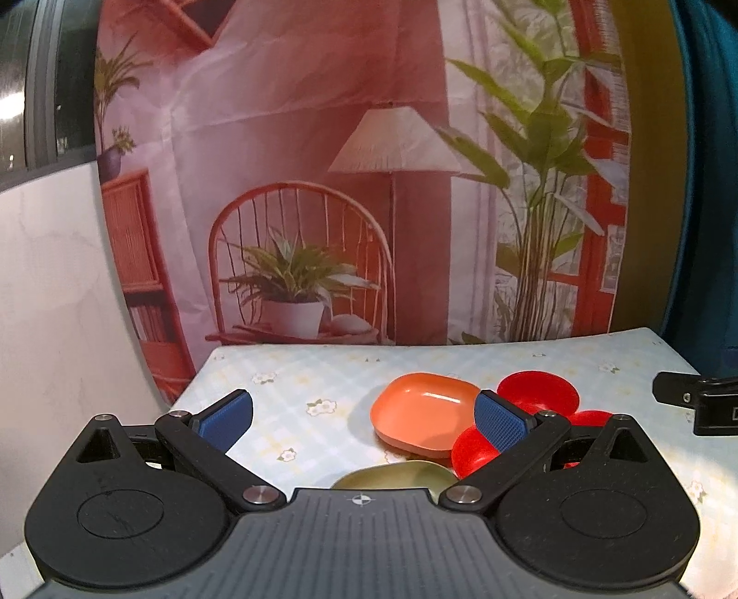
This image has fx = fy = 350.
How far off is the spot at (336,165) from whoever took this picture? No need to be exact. Roughly 0.61 m.
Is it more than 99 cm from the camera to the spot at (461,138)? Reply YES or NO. NO
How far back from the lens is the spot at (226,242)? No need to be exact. I'd say 0.71 m.
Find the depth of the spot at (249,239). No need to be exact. Close to 0.70 m.
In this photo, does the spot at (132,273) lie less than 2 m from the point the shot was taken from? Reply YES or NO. YES
